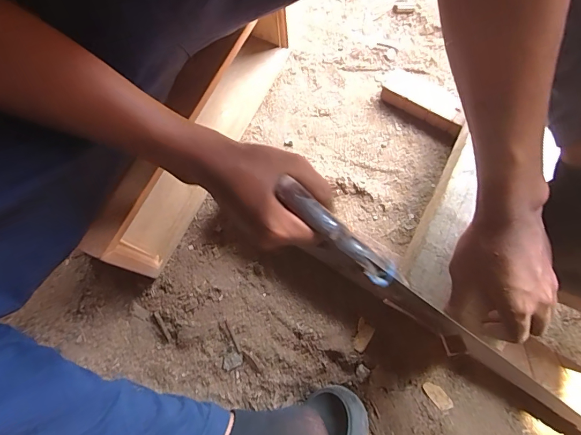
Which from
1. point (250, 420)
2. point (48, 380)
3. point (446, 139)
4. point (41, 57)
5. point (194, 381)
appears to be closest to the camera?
point (41, 57)

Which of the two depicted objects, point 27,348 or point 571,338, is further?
point 571,338

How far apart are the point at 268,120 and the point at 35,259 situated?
358 mm

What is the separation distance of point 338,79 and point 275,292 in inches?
13.50

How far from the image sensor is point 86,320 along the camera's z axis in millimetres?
494

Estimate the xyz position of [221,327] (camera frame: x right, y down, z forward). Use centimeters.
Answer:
(-8.7, 13.8, 47.9)

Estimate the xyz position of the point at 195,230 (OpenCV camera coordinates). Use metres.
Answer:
(-0.131, 0.018, 0.523)

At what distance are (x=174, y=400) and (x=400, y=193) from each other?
0.376 metres

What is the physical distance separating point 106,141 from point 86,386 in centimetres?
19.5

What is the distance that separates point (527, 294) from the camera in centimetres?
30.4

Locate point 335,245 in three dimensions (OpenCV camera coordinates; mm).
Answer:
(37, 23, 307)

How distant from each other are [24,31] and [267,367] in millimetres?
394

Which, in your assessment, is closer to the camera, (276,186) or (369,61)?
(276,186)

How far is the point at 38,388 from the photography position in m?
0.286

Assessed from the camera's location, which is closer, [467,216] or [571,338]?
[467,216]

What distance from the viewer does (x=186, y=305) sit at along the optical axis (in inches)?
19.46

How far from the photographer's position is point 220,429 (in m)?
0.341

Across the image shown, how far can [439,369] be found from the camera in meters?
0.458

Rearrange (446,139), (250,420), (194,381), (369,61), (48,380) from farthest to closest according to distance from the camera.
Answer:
(369,61), (446,139), (194,381), (250,420), (48,380)

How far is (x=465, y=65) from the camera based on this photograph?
0.256m

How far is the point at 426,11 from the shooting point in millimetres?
620

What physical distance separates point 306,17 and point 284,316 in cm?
47.7

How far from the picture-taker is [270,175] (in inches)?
11.46
